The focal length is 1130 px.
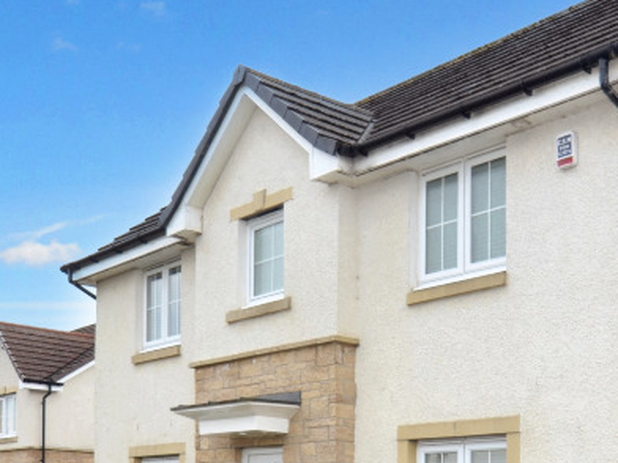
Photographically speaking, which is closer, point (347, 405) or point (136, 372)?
point (347, 405)

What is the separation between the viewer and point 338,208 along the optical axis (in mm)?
13156

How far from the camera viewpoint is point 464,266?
38.8ft

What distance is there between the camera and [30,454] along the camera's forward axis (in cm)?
3047

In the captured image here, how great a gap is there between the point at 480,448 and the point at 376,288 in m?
2.40

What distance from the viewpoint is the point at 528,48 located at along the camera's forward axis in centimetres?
1352

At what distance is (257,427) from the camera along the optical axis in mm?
13266

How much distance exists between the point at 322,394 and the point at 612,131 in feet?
15.1

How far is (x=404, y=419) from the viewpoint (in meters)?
12.1

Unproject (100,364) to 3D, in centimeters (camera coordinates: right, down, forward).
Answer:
(-338, 219, 1885)

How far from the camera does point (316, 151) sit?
519 inches

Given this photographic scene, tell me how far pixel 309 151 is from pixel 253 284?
7.52 ft

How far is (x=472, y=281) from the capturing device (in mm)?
11481

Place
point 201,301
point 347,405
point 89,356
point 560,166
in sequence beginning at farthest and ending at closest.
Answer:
point 89,356
point 201,301
point 347,405
point 560,166

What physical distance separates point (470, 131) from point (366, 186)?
7.03 feet

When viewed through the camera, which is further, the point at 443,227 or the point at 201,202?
the point at 201,202

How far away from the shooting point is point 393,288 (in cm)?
1255

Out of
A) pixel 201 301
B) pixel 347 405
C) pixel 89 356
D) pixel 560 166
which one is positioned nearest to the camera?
pixel 560 166

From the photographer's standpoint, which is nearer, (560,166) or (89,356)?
(560,166)

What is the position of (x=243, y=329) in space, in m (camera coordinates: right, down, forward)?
(-0.83, 1.26, 14.57)

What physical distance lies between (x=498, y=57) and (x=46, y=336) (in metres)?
21.9

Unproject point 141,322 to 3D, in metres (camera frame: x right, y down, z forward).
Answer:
(-2.60, 1.43, 18.05)

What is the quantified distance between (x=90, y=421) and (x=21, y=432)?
70.0 inches
